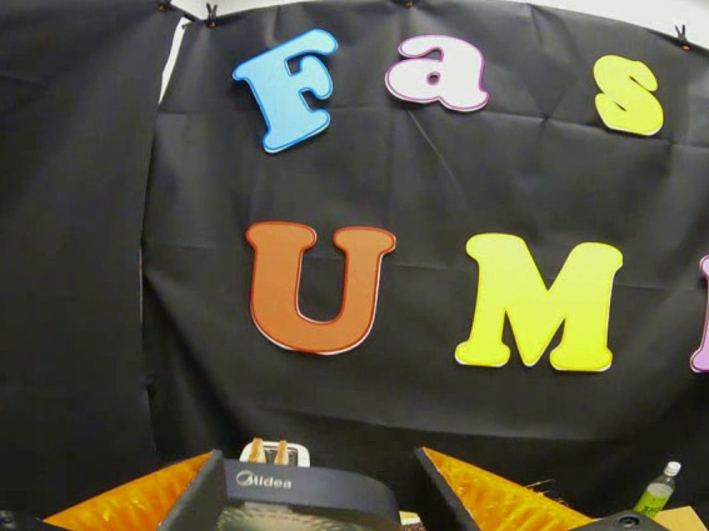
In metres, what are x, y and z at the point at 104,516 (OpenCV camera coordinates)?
(-0.068, 0.078, 0.073)

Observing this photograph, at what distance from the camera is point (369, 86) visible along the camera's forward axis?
2.614 ft

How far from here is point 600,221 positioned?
69.2 centimetres

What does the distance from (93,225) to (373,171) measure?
592mm

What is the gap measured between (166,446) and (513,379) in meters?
0.814

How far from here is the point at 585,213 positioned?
696 millimetres

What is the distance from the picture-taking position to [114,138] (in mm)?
715

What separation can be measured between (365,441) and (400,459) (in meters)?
0.085

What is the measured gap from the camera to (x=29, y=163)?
0.549 m

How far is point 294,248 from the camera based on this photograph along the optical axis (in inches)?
31.50

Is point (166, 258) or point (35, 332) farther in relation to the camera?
point (166, 258)

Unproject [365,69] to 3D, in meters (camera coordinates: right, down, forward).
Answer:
(0.031, -0.501, 0.799)

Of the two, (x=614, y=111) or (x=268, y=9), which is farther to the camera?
(x=268, y=9)

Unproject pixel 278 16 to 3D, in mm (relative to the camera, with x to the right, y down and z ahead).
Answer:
(-183, -727, 824)

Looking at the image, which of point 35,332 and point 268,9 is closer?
point 35,332

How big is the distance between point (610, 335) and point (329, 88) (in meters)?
0.836

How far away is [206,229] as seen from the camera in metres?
0.820

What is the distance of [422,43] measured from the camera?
2.508ft

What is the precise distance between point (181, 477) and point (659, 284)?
2.934 feet

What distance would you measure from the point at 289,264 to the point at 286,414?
0.354 m

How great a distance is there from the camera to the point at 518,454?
67.8cm
